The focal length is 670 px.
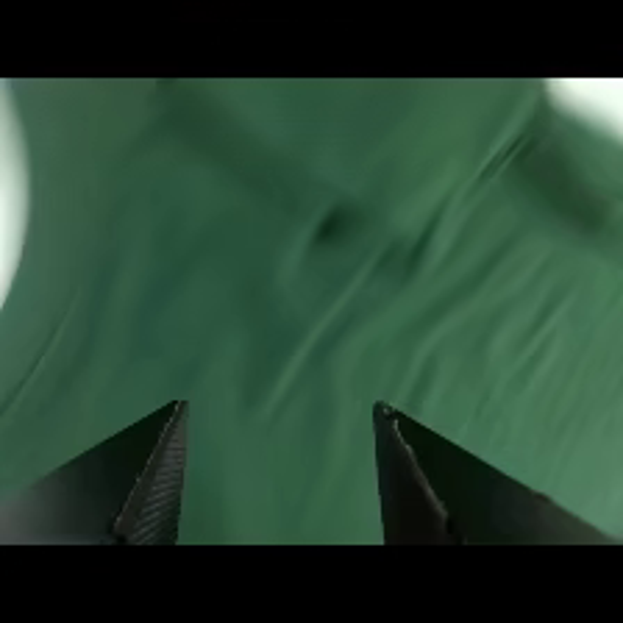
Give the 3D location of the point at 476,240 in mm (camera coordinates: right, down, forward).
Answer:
(103, -45, 369)

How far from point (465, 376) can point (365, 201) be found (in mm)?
123

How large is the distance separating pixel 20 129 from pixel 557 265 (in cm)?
30.0

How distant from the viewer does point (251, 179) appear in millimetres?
284

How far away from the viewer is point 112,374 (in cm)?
28.1

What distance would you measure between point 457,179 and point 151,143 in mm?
162

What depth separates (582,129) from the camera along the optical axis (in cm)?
37.3

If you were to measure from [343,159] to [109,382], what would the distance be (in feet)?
0.465

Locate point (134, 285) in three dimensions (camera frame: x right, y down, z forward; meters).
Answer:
(-0.064, -0.015, 0.276)

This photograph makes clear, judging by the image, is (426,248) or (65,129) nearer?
(65,129)

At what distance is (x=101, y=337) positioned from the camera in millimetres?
275

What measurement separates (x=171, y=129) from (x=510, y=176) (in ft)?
0.645

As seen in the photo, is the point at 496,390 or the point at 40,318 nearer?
the point at 40,318

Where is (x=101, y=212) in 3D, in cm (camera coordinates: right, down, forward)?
(-7.2, -4.2, 25.5)

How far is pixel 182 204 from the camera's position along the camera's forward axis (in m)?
0.272

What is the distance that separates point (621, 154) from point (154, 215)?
0.930 feet

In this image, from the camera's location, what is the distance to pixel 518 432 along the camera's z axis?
397mm

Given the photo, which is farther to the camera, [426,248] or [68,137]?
[426,248]

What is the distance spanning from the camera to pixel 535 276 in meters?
0.388

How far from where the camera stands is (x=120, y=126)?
0.243 m

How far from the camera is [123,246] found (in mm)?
267
